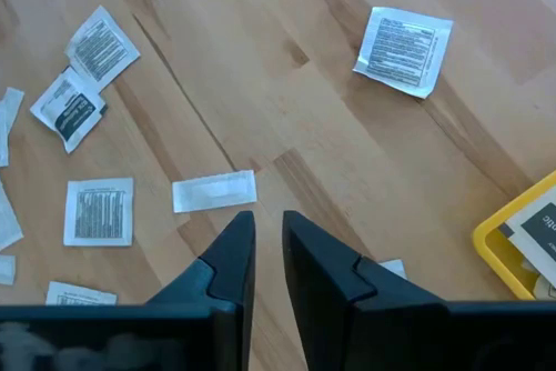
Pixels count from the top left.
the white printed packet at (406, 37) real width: 5.0 centimetres
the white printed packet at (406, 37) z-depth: 23.6 centimetres
